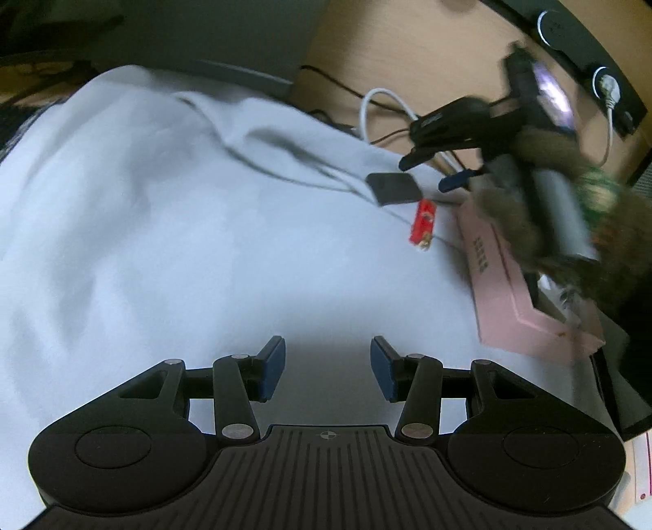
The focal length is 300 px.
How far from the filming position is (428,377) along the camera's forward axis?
8.2cm

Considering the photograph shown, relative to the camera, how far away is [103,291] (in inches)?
6.26

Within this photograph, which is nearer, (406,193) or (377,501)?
(377,501)

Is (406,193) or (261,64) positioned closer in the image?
(261,64)

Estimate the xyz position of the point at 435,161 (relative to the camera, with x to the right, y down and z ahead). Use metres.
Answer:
(0.168, -0.164, 0.429)

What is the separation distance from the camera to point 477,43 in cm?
29.2

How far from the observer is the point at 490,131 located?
18.6 cm

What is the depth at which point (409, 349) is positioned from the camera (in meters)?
0.23

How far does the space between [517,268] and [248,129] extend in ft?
0.94

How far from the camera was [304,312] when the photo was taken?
8.38 inches

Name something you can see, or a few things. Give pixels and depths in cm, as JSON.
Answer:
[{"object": "pink box", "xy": [501, 285], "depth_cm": 26.4}, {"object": "wrinkly white cloth", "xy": [163, 245], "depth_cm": 19.8}]

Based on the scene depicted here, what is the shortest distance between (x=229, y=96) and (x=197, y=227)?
154 millimetres

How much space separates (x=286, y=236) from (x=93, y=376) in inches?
7.09

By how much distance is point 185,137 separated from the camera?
0.822 ft

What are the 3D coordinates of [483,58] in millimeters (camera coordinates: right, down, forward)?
(219, -290, 306)

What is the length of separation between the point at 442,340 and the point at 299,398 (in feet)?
0.45

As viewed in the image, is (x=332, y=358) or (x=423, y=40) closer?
(x=332, y=358)

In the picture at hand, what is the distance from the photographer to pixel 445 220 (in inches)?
14.31
